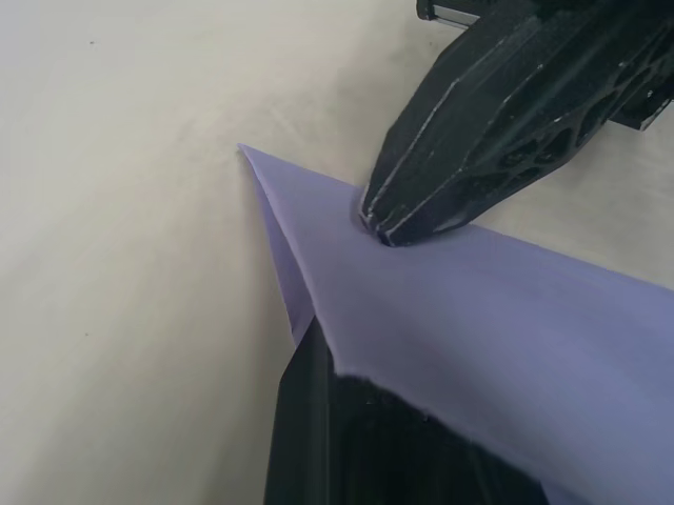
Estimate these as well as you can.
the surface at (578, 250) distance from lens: 0.105 meters
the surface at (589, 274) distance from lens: 0.100 meters
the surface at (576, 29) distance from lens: 0.066 meters
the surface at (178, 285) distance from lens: 0.098 meters
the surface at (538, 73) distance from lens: 0.068 meters
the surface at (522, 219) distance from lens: 0.108 meters
